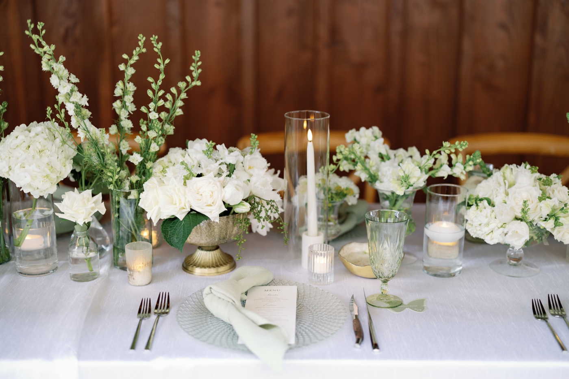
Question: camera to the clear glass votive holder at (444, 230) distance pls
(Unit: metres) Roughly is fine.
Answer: 1.74 metres

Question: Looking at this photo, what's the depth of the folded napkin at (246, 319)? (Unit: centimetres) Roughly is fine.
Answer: 147 centimetres

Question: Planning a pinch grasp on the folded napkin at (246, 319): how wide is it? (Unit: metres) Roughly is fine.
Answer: 0.11 metres

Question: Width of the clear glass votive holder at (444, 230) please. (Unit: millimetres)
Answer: 83 millimetres

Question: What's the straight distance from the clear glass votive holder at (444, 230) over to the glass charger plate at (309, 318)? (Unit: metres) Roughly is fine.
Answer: 0.39 metres

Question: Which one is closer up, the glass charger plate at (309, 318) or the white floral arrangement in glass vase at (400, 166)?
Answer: The glass charger plate

